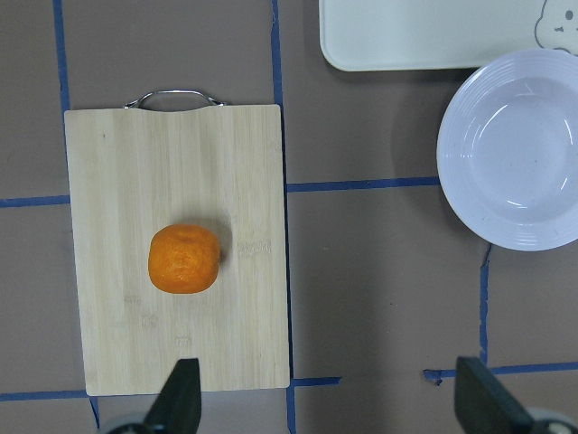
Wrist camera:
Looking at the point at <430, 353> and the orange at <182, 259>, the camera sits closer to the orange at <182, 259>.
The point at <499, 17> is at a depth of 0.48 meters.
The range from the camera to the point at <228, 163> is 0.47 meters.
From the lens, the point at <396, 336> is about 0.51 meters away.
The depth of the point at <91, 55> is 0.47 meters.
